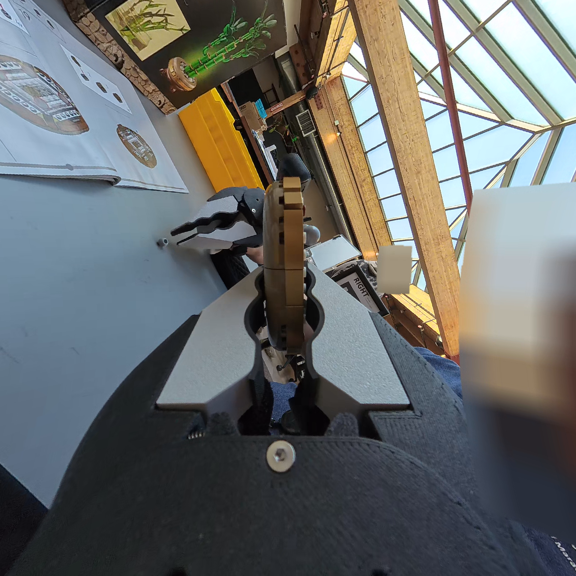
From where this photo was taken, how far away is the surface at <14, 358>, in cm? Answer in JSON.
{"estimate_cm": 11.7}
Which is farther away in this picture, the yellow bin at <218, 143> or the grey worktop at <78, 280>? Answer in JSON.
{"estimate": "yellow bin"}
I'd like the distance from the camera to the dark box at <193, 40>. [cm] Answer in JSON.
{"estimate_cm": 35.9}
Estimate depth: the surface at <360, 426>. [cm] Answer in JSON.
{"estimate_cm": 6.4}
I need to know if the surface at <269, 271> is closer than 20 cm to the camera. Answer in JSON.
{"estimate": true}
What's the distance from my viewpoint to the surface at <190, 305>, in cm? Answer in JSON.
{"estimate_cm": 28.7}
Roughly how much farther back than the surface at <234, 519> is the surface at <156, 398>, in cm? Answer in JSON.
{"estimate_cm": 2.3}
